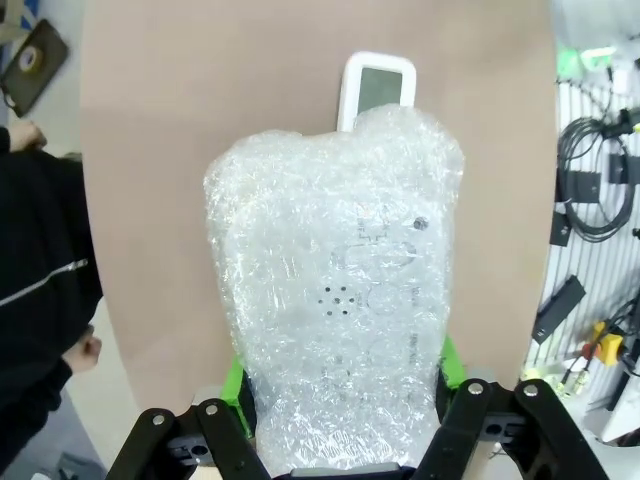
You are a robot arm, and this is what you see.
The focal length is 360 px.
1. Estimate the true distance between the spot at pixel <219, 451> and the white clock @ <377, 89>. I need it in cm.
32.7
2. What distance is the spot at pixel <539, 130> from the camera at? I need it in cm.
38.3
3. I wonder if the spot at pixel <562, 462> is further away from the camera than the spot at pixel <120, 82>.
no
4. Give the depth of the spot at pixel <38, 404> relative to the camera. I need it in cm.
40.5
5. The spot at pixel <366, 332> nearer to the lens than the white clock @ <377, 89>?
yes
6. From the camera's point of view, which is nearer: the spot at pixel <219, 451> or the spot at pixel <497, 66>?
spot at pixel <219, 451>
